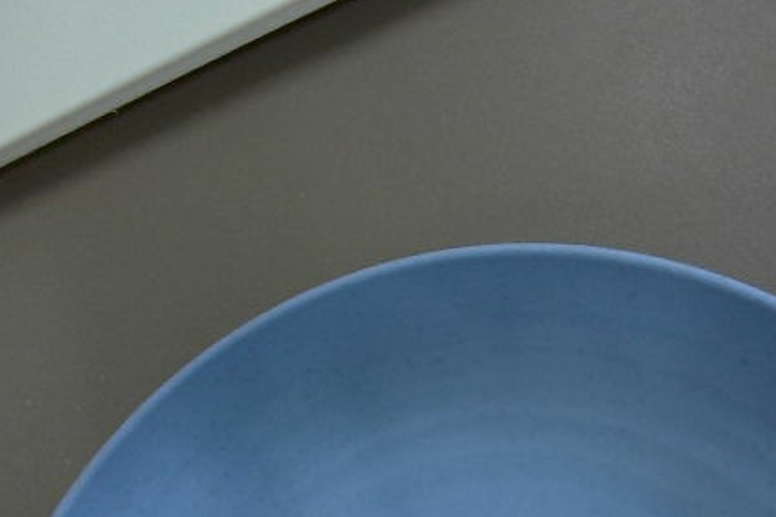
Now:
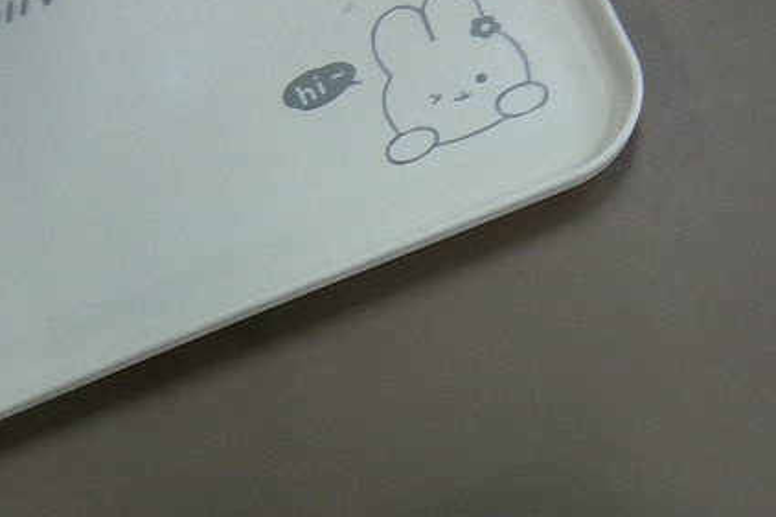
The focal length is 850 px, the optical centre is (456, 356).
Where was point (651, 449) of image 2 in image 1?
[743, 134]
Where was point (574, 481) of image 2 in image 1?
[647, 178]
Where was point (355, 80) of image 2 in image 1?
out of view
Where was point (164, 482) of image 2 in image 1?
[166, 228]
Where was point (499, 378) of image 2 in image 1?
[552, 78]
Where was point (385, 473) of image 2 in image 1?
[417, 194]
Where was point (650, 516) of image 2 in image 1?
[743, 207]
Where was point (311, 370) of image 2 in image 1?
[332, 95]
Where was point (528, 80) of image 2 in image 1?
out of view
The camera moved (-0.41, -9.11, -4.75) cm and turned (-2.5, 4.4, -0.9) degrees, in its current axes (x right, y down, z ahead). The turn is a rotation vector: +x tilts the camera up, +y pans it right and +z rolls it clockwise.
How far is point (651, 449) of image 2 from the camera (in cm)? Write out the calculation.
Match in image 1: (743, 134)
Lens distortion: small
Corrected for the turn = (743, 134) rotated by (2.5, -4.4, 0.9) degrees = (679, 103)
Shift in y = 103 − 449 = -346 px
Pixels from centre = 103 − 356 = -253 px
Depth = (focal length × move down − pixels from centre × move ahead) / shift = (850 × (-9.11) − (-253) × (-4.75)) / (-346) = (-7743.5 − 1201.75) / (-346) = -8945.25 / (-346) = 25.9 cm
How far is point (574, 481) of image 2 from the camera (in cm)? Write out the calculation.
Match in image 1: (647, 178)
Lens distortion: small
Corrected for the turn = (647, 178) rotated by (2.5, -4.4, 0.9) degrees = (584, 144)
Shift in y = 144 − 481 = -337 px
Pixels from centre = 144 − 356 = -212 px
Depth = (focal length × move down − pixels from centre × move ahead) / shift = (850 × (-9.11) − (-212) × (-4.75)) / (-337) = (-7743.5 − 1007) / (-337) = -8750.5 / (-337) = 26.0 cm
